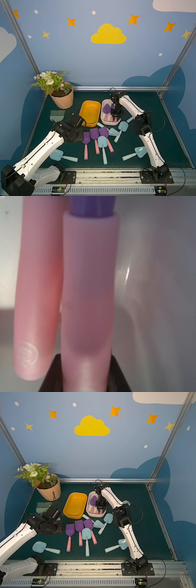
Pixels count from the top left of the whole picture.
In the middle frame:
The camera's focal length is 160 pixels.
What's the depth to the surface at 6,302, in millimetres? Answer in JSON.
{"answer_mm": 104}
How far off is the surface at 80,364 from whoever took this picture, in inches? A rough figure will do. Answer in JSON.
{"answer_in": 3}
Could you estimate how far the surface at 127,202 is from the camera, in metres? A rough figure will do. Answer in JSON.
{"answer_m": 0.07}
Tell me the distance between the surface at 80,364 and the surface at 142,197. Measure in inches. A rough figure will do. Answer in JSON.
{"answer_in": 3}
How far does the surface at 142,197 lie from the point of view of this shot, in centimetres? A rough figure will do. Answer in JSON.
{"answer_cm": 7}
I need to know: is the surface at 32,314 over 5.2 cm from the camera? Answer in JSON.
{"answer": true}
